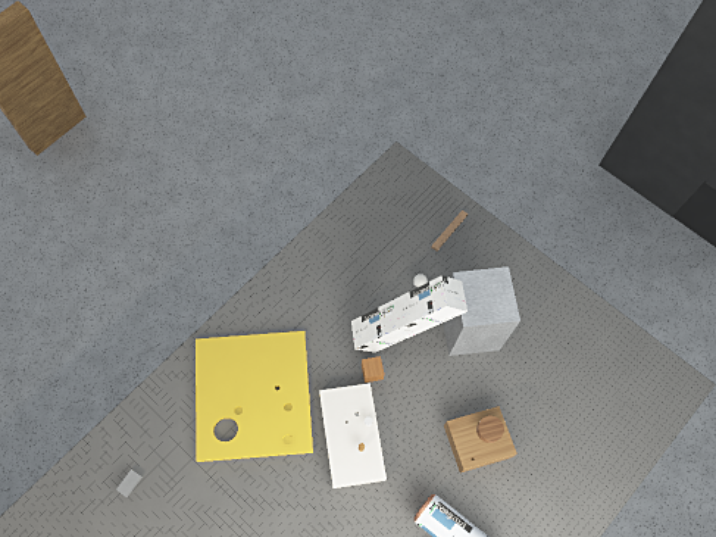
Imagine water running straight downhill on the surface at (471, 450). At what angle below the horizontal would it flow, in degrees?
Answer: 1 degree
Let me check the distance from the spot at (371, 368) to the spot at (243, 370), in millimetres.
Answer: 214 millimeters
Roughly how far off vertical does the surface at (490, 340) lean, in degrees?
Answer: 0 degrees
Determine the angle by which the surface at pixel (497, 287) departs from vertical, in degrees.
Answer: 90 degrees
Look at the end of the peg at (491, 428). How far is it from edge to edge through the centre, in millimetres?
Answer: 40 millimeters
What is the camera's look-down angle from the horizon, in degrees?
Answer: 65 degrees
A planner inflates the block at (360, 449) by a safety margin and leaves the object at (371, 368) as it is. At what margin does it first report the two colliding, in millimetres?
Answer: 8 millimeters
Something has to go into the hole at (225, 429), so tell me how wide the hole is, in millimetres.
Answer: 41 millimeters
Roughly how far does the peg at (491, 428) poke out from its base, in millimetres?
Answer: 17 millimeters
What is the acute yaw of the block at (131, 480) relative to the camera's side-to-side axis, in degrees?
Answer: 57 degrees
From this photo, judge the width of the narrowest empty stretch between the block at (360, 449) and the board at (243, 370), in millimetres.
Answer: 17 millimeters
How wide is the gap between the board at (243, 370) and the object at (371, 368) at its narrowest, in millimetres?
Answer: 91 millimeters
